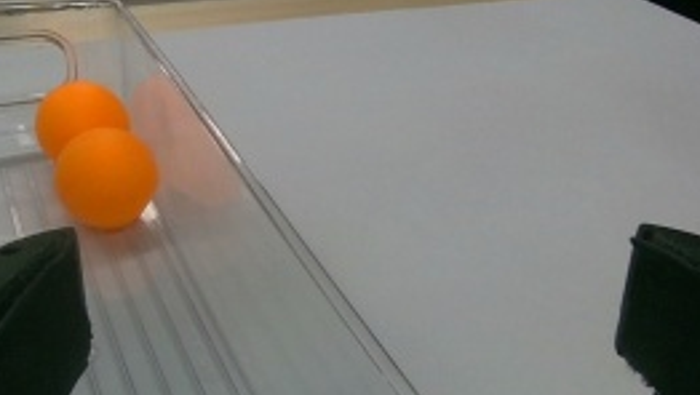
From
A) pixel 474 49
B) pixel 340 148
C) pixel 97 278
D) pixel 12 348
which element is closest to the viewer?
pixel 12 348

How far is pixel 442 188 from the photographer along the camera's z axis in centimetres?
30.7

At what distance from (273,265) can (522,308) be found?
105 millimetres

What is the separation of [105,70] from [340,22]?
232 mm

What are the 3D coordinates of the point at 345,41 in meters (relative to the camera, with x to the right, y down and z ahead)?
(-0.004, -0.114, 0.429)

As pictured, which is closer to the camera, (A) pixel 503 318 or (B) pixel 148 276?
(B) pixel 148 276

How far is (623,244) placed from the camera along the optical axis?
299 mm

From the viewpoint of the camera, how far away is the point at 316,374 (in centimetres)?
20.1

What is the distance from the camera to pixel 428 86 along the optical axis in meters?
0.397

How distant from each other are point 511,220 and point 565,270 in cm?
3.7

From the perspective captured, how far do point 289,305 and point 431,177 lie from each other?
0.122 meters

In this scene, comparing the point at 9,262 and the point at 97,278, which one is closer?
the point at 9,262

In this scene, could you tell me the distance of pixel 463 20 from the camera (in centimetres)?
50.3

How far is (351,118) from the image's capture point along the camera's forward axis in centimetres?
34.5

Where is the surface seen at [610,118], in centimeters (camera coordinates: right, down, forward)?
(17.4, -5.3, 41.0)

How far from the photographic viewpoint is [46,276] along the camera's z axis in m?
0.070

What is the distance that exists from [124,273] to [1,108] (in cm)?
10.0

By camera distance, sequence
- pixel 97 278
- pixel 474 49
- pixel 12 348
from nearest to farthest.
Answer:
pixel 12 348, pixel 97 278, pixel 474 49

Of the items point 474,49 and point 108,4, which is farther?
point 474,49

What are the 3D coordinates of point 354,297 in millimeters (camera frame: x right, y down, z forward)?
(1, 41, 235)

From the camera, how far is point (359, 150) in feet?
1.054

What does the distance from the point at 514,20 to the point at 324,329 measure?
1.310 feet

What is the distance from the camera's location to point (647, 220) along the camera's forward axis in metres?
0.318
